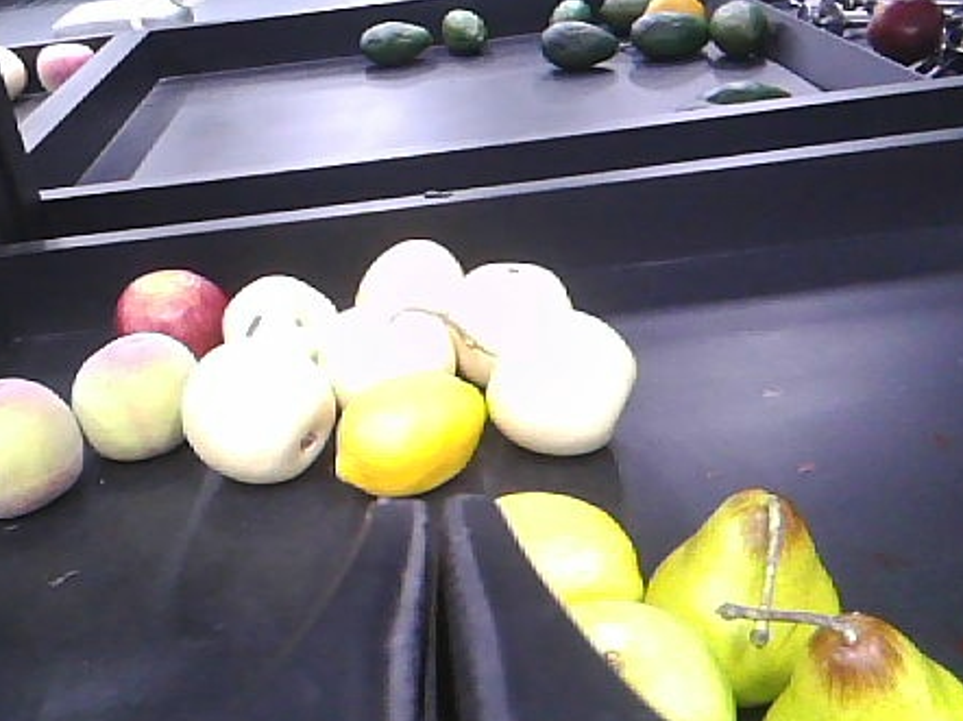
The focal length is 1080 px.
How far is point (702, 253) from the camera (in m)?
0.83
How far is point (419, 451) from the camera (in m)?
0.57
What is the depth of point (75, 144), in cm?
118.6
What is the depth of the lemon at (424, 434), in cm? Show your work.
Actual size ~ 8.0 cm
Endpoints: (338, 434), (482, 434)
Size in pixels = 482 - 338 = 144 px
Distance from the camera = focal length * actual size / size in pixels = 1080 * 8.0 / 144 = 60.0 cm
